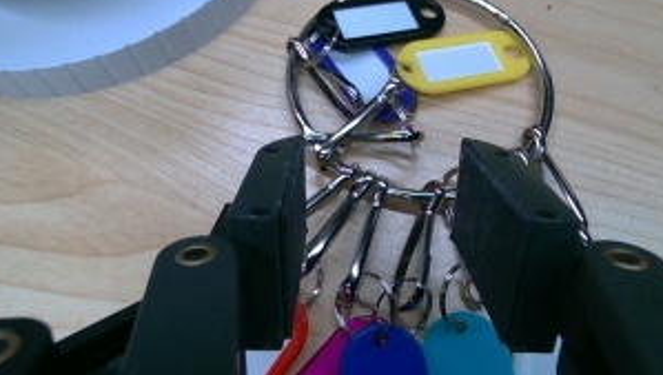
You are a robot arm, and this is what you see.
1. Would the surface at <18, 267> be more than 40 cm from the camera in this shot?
nope
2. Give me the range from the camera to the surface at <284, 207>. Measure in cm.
Roughly 7.8 cm from the viewpoint.
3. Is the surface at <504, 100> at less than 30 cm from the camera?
yep
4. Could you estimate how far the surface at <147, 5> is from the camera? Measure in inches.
Close to 6.3 in.
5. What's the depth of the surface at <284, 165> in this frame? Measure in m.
0.090 m or so.
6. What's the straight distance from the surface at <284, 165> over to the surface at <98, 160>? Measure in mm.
approx 92 mm
